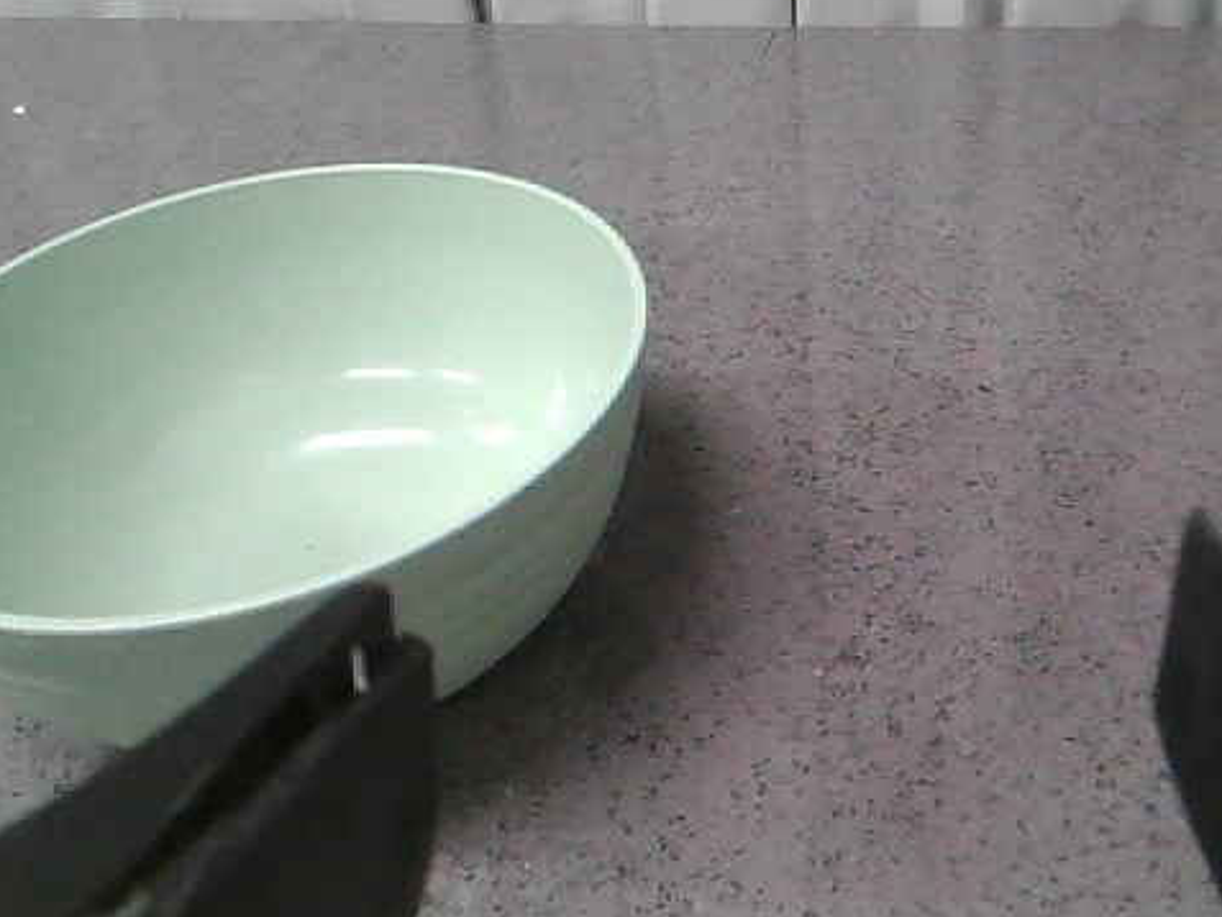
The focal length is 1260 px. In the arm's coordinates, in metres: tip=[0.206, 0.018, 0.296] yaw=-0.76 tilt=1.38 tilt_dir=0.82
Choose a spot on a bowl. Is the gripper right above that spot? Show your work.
Bowl: at (249, 398)
Where the gripper would land: below the picture
Gap right in the picture ≈ -0.182 m
Gap up in the picture ≈ 0.255 m
Picture right, in the arm's axes = (cos(yaw), sin(yaw)) = (cos(-0.76), sin(-0.76)) = (0.725, -0.689)
Picture up, in the arm's axes = (-sin(yaw), cos(yaw)) = (0.689, 0.725)
Move = gap right * picture right + gap up * picture up = -0.182 * (0.725, -0.689) + 0.255 * (0.689, 0.725) = (0.044, 0.310) m
Goal = tip + move = (0.206, 0.018) + (0.044, 0.310) = (0.250, 0.328) m
Length of the move = sqrt(0.044^2 + 0.310^2) = 0.313 m
Lined up (within 0.02 m)? 0.313 >= 0.02, so no
